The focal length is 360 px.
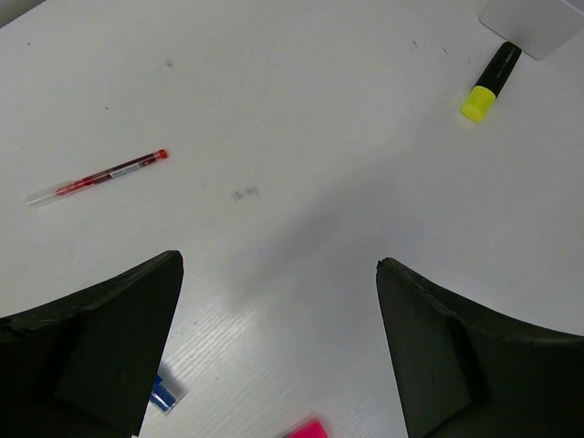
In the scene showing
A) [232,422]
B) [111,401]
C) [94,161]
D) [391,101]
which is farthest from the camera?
[391,101]

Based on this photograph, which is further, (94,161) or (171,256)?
(94,161)

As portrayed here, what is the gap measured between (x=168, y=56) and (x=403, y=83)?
0.262 m

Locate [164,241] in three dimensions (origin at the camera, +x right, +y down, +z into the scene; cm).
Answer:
(-12.7, 1.9, 35.6)

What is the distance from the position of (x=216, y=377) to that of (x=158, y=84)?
307 mm

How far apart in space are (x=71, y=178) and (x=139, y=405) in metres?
0.322

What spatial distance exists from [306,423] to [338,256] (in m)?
0.162

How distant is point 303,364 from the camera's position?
345mm

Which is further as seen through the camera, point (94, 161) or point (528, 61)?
point (528, 61)

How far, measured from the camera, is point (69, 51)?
38.3cm

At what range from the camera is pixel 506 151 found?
0.394 metres

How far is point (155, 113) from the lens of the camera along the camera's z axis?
0.377m

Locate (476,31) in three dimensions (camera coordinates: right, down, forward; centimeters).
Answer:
(21.7, -22.4, 41.7)

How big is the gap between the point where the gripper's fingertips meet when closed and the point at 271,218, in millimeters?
218

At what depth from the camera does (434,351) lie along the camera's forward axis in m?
0.087

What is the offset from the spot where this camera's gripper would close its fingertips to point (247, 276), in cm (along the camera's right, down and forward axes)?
(-3.8, 3.7, 20.6)

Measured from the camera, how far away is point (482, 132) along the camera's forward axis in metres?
0.396

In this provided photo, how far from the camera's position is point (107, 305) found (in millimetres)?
92

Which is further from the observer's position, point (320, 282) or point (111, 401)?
point (320, 282)

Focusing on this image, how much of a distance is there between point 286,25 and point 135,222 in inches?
10.77

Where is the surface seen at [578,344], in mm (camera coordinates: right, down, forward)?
(36, 15, 44)

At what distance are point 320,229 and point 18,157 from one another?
0.317 m

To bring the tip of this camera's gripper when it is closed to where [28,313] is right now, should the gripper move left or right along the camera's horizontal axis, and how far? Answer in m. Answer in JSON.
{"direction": "left", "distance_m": 0.056}

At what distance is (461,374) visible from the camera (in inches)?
2.89

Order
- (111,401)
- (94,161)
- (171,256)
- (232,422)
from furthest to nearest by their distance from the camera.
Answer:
(94,161) > (232,422) > (171,256) > (111,401)

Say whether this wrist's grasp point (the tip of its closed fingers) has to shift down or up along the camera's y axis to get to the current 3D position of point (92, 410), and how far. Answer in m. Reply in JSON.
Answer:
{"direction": "down", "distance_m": 0.029}

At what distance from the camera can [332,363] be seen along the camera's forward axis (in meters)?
0.347
